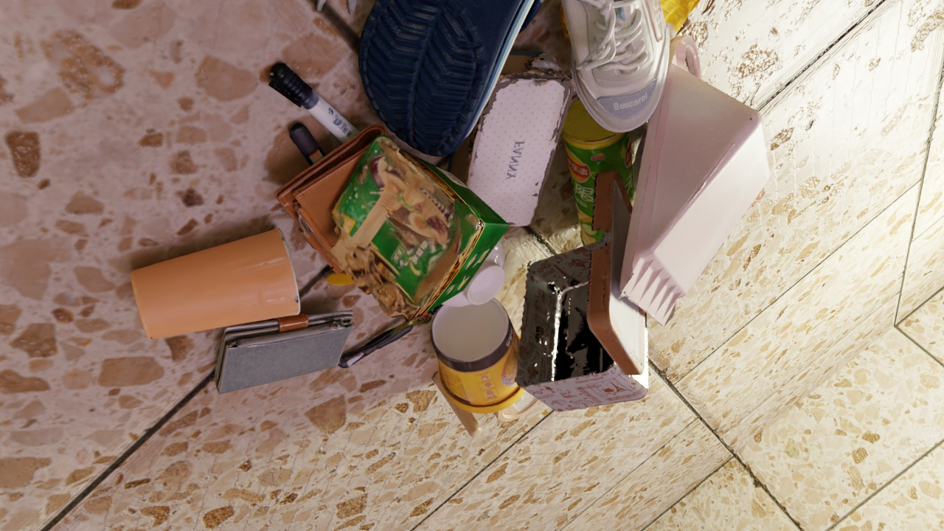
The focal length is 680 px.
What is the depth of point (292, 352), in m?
0.675
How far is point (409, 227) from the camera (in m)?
0.516
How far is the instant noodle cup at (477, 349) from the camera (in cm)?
81.5
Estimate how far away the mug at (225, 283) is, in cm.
57.3
